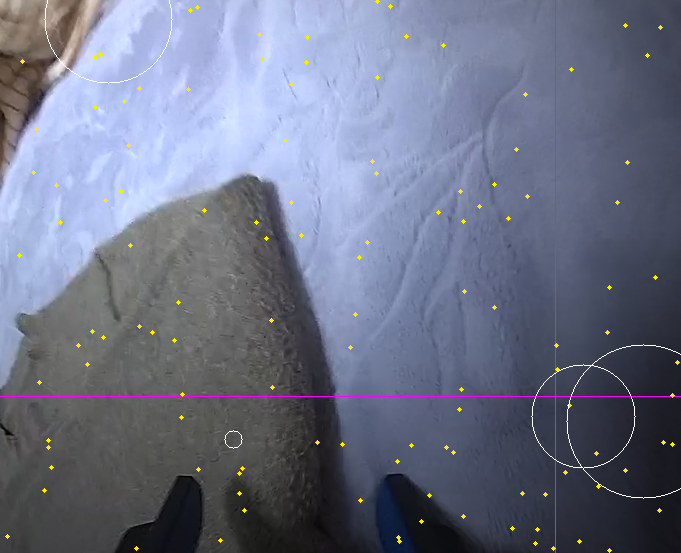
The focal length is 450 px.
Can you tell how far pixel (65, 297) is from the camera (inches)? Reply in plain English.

The estimated depth of pixel (65, 297) from the camera is 8.2 inches.

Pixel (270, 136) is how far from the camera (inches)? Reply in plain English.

The camera sees pixel (270, 136) at a depth of 5.7 inches.

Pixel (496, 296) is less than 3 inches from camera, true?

Nope

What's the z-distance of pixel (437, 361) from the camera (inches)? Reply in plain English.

Pixel (437, 361) appears at a camera distance of 4.0 inches.

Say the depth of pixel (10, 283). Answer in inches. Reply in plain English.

By my estimate, pixel (10, 283) is 11.1 inches from the camera.

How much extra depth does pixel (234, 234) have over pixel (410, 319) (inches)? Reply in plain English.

Along the optical axis, pixel (234, 234) is offset behind pixel (410, 319) by 1.2 inches.

